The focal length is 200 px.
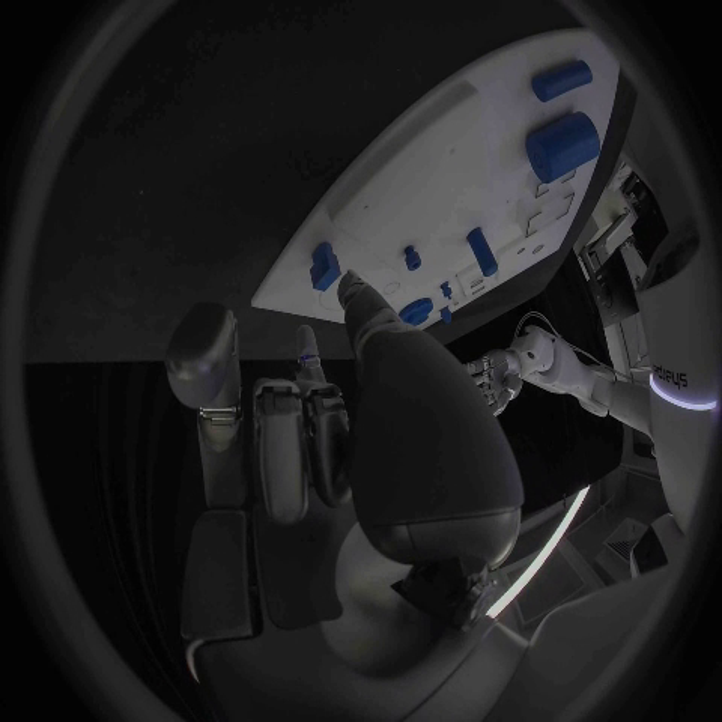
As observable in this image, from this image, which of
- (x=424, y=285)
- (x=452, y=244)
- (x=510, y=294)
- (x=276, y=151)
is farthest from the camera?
(x=510, y=294)

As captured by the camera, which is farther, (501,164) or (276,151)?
(501,164)

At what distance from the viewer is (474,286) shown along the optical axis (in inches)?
12.48

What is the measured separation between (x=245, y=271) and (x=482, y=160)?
0.710 ft

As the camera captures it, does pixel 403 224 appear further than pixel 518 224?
No

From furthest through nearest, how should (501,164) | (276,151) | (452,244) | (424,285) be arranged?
(424,285)
(452,244)
(501,164)
(276,151)

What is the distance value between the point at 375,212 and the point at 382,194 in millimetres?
13

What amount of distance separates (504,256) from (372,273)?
21.7cm

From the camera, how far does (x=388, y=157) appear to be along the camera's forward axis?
0.100 meters

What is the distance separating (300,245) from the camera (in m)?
0.158

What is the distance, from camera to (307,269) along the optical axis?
0.186 meters

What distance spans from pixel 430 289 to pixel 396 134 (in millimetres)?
222

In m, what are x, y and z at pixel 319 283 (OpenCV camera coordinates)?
(-0.029, -0.049, 0.158)

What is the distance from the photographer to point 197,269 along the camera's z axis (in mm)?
143

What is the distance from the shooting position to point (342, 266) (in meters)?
0.196

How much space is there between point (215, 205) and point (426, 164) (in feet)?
0.486

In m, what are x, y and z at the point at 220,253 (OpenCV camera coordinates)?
(-0.115, -0.073, 0.141)

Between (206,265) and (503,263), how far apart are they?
1.314 feet

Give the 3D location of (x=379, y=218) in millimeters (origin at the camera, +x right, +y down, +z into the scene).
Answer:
(19, -87, 141)

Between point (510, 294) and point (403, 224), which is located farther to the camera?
point (510, 294)

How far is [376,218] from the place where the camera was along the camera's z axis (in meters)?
0.140

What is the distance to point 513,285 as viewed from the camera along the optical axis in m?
0.402

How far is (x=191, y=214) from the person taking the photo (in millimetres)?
103
